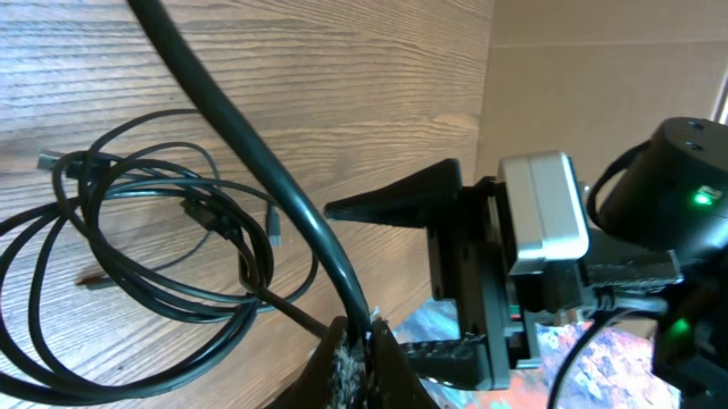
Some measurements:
Input: Tell me how far into the scene point column 532, row 312 sits, measured from the camera.
Output: 0.181 m
Input: Report the point-to-point distance between point column 166, row 345 and point column 489, row 183.
Output: 0.348 m
Input: which is deeper point column 489, row 183 or point column 214, row 266
Output: Point column 214, row 266
Input: What's the range from the camera to point column 375, row 240?
Output: 0.642 m
Input: Am I right that point column 677, row 311 is closer to the camera than point column 166, row 345, or not? Yes or no?
Output: Yes
